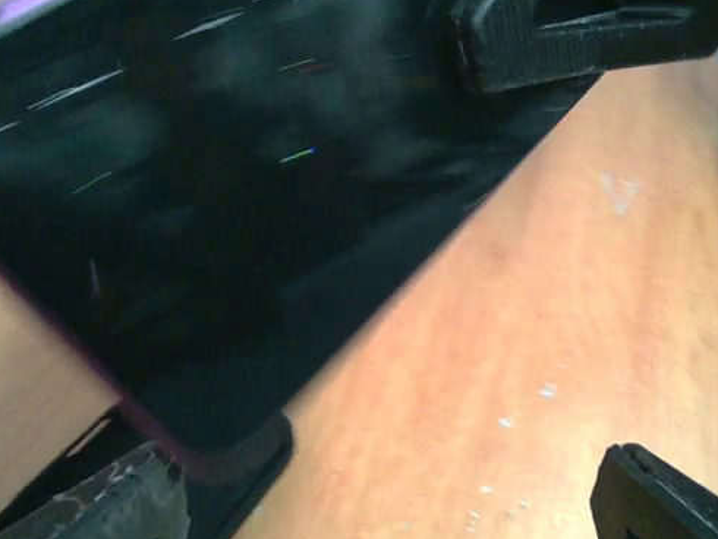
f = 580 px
gripper tip distance to the phone at 208,139: 60 mm
